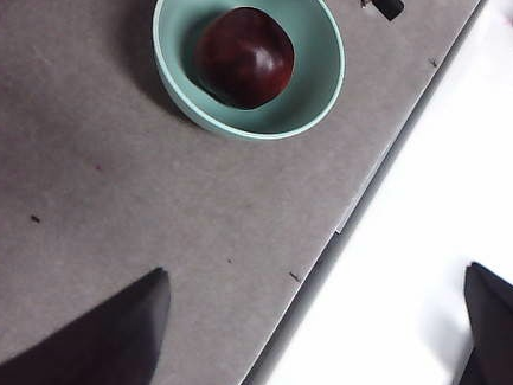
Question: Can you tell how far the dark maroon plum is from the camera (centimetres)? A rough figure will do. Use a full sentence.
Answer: Looking through the camera, the dark maroon plum is about 31 cm away.

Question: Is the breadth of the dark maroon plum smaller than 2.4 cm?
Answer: no

